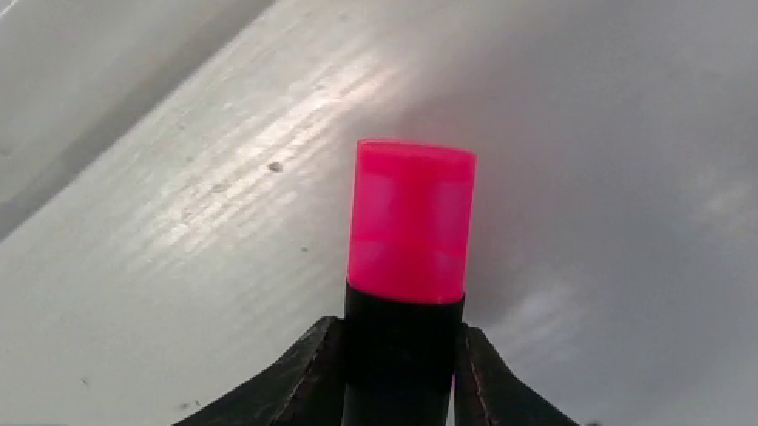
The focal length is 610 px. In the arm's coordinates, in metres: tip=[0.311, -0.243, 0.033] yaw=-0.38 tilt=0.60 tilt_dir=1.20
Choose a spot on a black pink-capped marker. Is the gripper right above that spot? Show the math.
Black pink-capped marker: pixel (412, 218)
Spot straight below the gripper: (399, 337)
Offset right in the image ≈ 0.003 m
Offset up in the image ≈ 0.032 m
Image right, in the arm's axes = (cos(yaw), sin(yaw)) = (cos(-0.38), sin(-0.38)) = (0.929, -0.371)
Image up, in the arm's axes = (-sin(yaw), cos(yaw)) = (0.371, 0.929)
Move = offset right × image right + offset up × image up = 0.003 × (0.929, -0.371) + 0.032 × (0.371, 0.929) = (0.015, 0.029) m
Goal = tip + move = (0.311, -0.243) + (0.015, 0.029) = (0.326, -0.214) m
Length of the move = √(0.015² + 0.029²) = 0.033 m
Lined up (within 0.02 m)? 0.033 ≥ 0.02, so no
